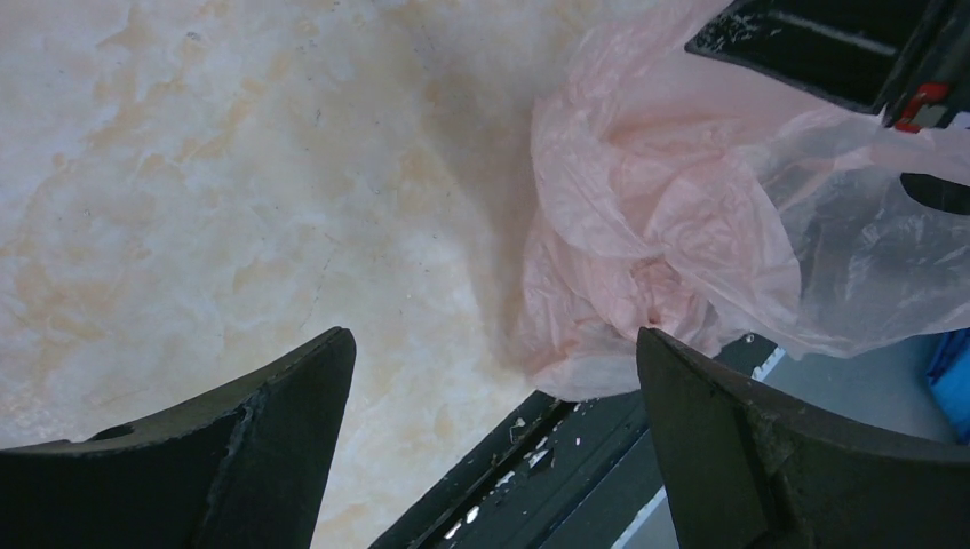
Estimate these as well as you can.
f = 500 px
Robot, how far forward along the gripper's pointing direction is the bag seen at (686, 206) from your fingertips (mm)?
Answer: 133 millimeters.
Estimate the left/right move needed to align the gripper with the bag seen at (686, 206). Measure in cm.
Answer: I'd say 11.2 centimeters right.
